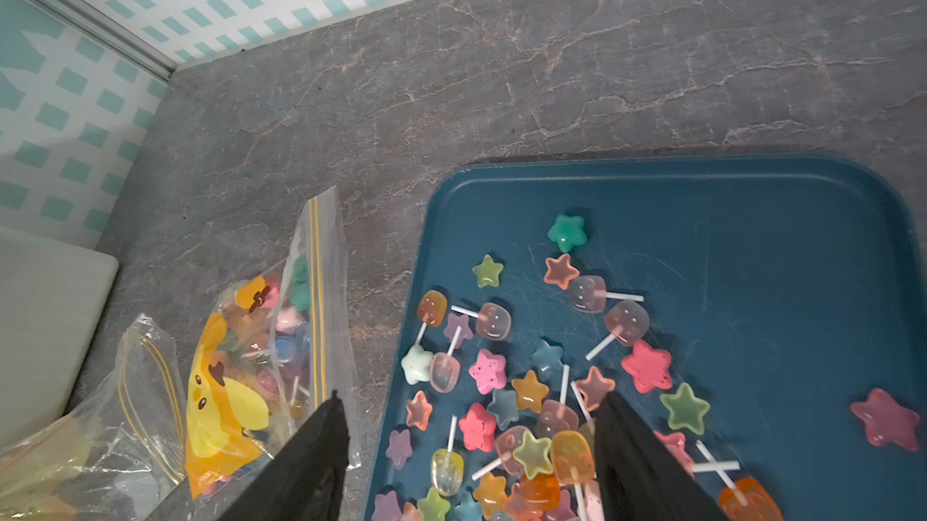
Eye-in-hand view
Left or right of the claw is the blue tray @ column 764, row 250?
Pretty sure it's right.

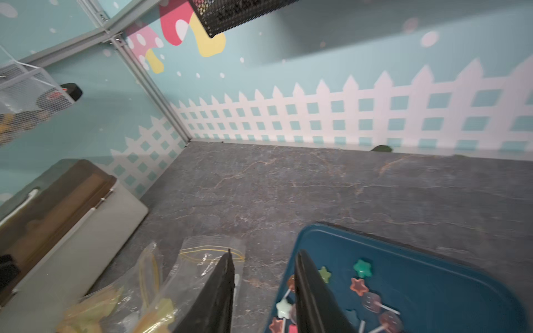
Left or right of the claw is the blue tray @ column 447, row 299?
Pretty sure it's right.

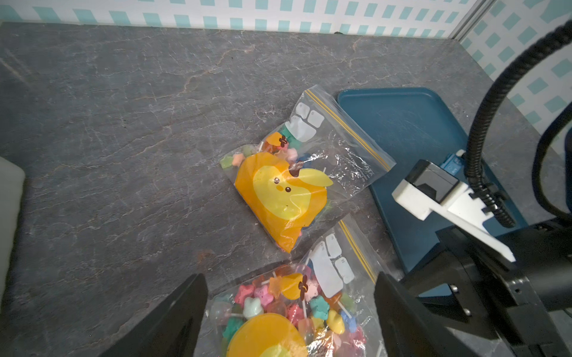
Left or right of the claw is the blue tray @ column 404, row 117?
Pretty sure it's right.

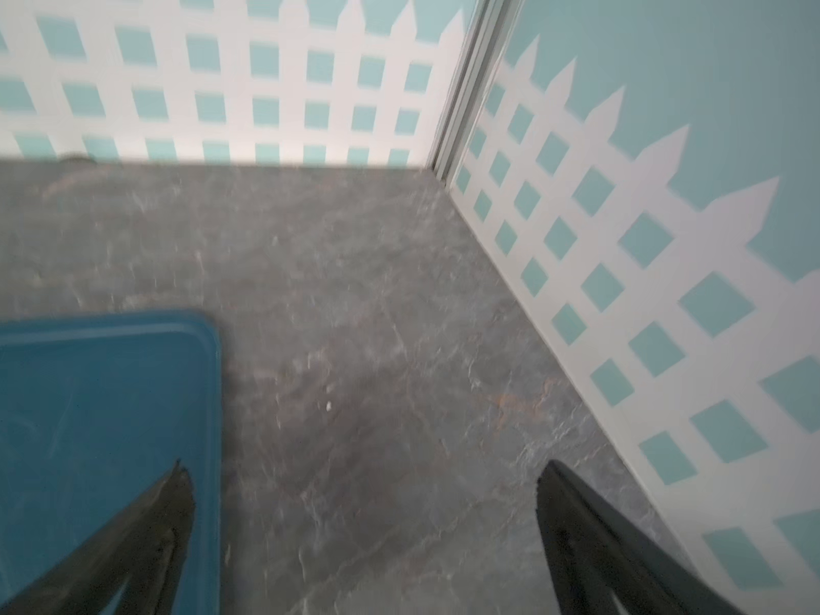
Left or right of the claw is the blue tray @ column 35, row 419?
Pretty sure it's left.

